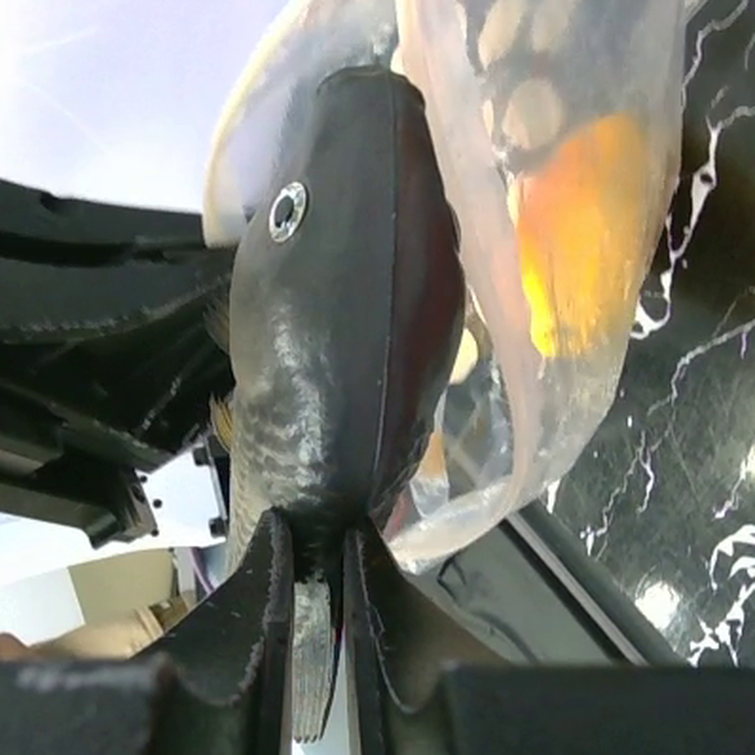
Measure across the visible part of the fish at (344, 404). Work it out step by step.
Actual span ≈ 3.8 cm
Edges: (232, 363), (430, 436)
Apparent span = √((430 − 232)² + (436 − 363)²) = 211 px
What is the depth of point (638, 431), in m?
0.38
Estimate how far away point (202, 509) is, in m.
0.47
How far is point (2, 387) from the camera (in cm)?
15.3
